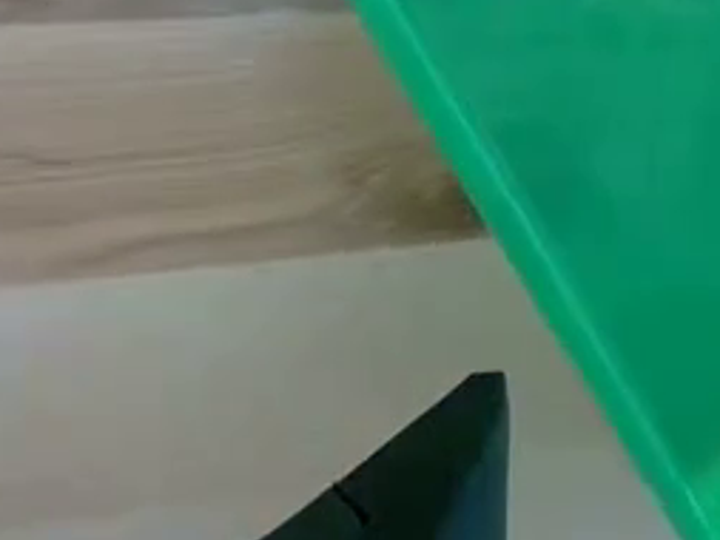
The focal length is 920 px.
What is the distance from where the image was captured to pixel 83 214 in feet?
0.56

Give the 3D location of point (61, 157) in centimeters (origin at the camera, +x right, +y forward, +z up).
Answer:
(-5.0, 16.9, 1.9)

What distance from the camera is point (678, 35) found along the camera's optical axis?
0.565 ft

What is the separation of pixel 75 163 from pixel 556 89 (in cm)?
8.7

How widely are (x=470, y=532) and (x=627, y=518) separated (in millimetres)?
126

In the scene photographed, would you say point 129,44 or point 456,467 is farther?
point 129,44

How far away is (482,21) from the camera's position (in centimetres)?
16.9

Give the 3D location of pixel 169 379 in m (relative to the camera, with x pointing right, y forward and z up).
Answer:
(-0.033, 0.177, -0.020)

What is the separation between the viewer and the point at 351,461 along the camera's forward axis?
0.18 meters

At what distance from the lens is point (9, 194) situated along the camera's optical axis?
170 mm

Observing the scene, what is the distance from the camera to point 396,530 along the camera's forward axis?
69mm

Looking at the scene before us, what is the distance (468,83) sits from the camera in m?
0.17

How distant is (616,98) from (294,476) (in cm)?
9.6

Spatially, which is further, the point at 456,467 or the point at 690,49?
the point at 690,49

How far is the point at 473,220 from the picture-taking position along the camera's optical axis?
177 mm

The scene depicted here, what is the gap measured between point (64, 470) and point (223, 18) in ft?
0.28

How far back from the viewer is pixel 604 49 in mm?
172

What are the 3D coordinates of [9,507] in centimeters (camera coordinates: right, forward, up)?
(-6.1, 17.9, -4.2)

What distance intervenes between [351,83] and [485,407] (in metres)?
0.09

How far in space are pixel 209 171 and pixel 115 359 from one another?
0.04 meters

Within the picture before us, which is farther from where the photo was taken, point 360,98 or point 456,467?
point 360,98
